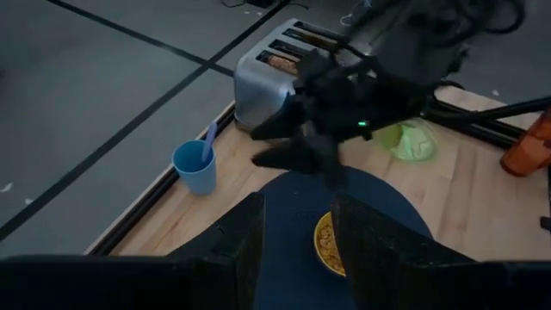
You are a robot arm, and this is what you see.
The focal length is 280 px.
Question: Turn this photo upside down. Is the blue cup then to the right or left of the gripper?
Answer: Right

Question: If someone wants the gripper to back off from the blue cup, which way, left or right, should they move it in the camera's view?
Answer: Right

